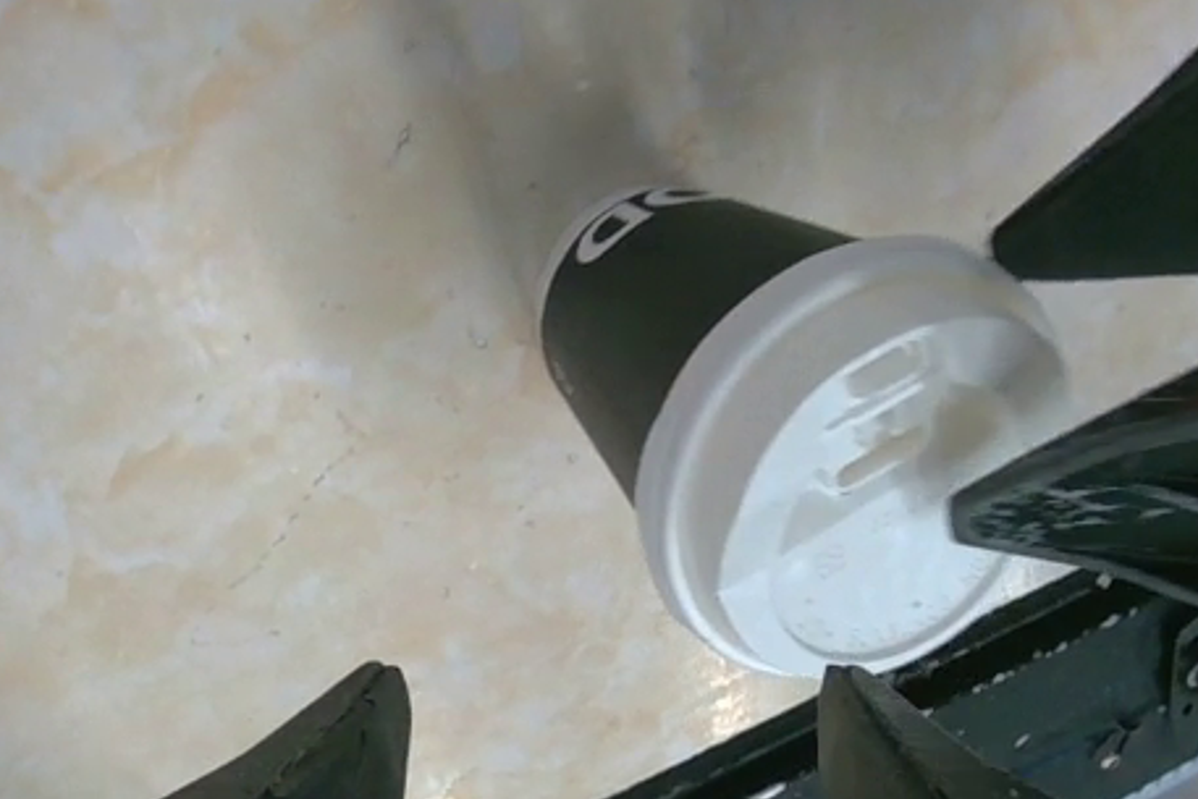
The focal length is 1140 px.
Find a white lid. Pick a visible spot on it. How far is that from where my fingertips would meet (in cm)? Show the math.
Where the fingertips would meet: at (611, 695), depth ≈ 14.9 cm
White lid: at (866, 389), depth ≈ 19.0 cm
Ahead = object depth − fingertip depth = 19.0 − 14.9 = 4.1 cm
Right of the fingertips ≈ 4.3 cm
Down from the fingertips ≈ -4.6 cm
Distance = √(ahead² + right² + down²) = √(4.1² + 4.3² + (-4.6)²) = 7.5 cm
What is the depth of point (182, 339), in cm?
26.1
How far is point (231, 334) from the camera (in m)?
0.265
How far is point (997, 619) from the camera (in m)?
0.435
